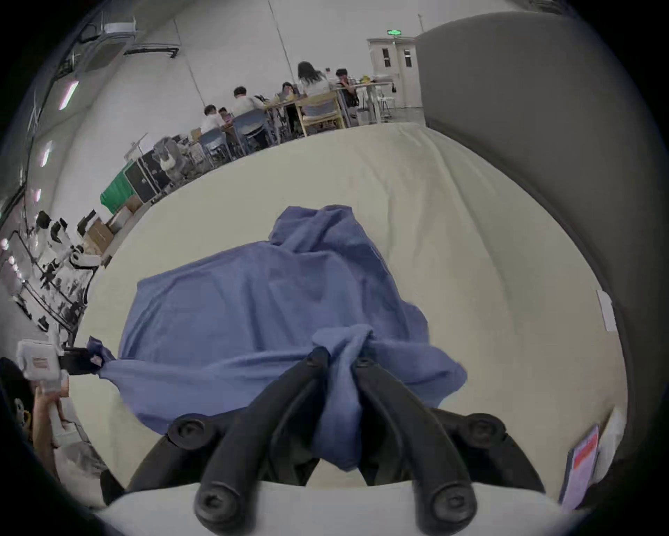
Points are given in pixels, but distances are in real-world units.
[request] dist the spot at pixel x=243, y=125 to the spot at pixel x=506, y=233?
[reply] 3071 mm
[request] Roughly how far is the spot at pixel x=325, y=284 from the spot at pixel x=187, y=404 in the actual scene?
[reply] 266 mm
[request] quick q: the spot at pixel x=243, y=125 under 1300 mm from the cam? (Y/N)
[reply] N
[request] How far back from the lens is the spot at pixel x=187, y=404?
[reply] 179 mm
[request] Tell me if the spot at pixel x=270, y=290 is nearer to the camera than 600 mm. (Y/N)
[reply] Y
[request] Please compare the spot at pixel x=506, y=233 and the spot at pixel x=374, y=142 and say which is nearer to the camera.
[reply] the spot at pixel x=506, y=233
